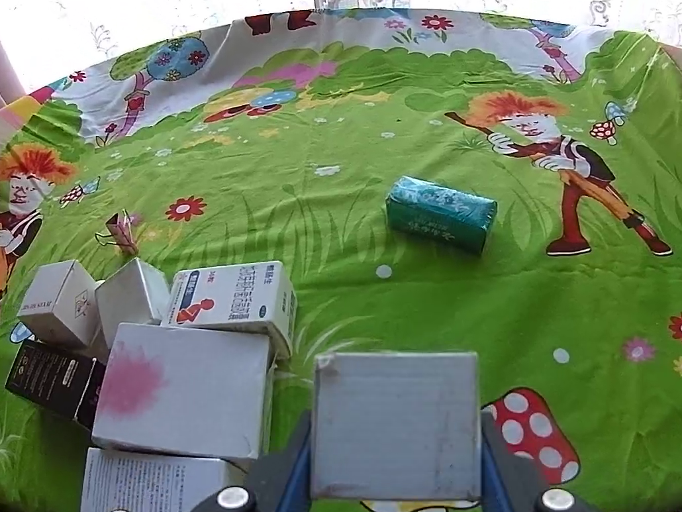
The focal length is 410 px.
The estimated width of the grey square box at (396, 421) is 4.3 cm.
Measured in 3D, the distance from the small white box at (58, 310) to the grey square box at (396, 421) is 20.7 cm.
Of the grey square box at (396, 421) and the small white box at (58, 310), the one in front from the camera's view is the grey square box.
